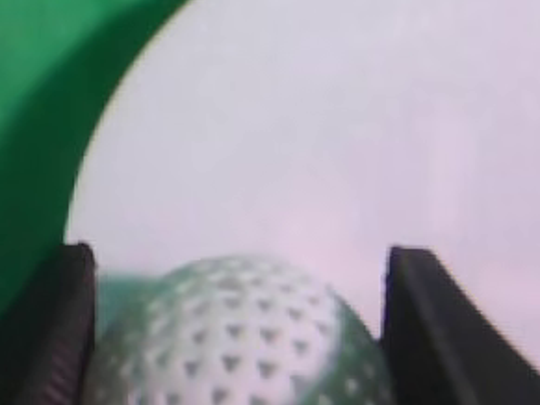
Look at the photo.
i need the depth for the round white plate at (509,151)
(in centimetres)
Around 14.9 centimetres.
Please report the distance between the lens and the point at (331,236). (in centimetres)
Around 15.1 centimetres.
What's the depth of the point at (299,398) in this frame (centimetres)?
Around 10.2 centimetres.
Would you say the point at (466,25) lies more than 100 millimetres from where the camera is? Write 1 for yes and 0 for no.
1
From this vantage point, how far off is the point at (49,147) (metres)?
Around 0.160 metres.
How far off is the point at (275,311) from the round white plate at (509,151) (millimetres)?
Around 61 millimetres.
